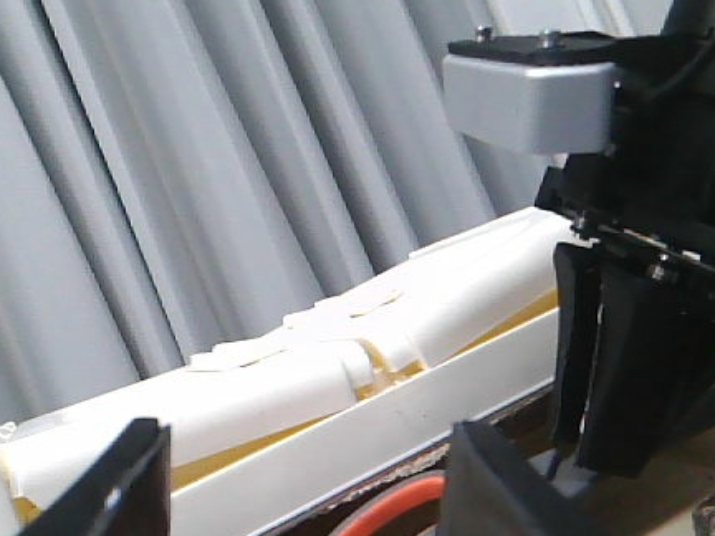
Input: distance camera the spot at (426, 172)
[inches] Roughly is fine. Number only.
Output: 40
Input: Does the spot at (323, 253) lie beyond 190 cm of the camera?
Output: No.
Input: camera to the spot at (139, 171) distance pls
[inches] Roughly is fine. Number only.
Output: 33
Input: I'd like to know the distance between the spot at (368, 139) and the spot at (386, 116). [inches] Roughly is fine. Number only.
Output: 3
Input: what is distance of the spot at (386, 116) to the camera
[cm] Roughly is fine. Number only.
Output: 102
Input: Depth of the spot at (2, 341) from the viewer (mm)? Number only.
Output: 793
